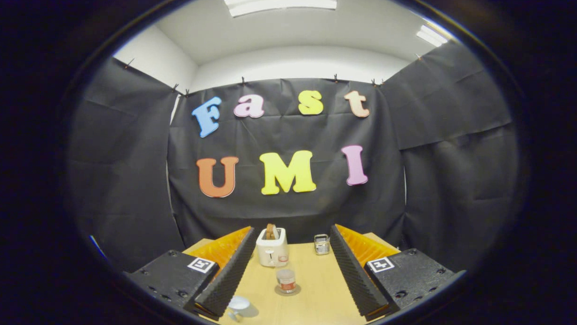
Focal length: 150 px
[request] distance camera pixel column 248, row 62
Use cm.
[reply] About 121.9 cm.
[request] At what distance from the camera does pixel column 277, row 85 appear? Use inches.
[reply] About 42.3 in.
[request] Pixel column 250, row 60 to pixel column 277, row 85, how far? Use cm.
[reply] About 63.5 cm.
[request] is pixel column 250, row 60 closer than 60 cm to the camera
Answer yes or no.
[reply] No.
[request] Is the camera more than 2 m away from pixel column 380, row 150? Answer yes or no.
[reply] No.
